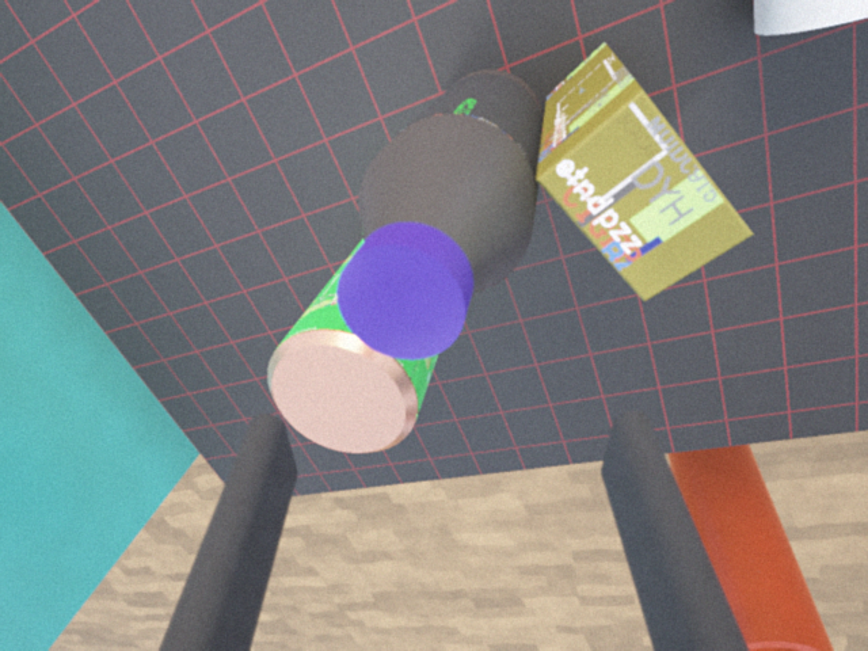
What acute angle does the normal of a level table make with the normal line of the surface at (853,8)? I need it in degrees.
21
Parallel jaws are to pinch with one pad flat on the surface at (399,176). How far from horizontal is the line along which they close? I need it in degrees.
23
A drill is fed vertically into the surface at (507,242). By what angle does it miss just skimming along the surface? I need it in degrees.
23
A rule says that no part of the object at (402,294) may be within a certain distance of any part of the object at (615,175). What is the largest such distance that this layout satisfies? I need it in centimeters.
0.4
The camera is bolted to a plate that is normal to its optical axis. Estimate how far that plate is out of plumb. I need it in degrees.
55
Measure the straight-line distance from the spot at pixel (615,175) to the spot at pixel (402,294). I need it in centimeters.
6.6
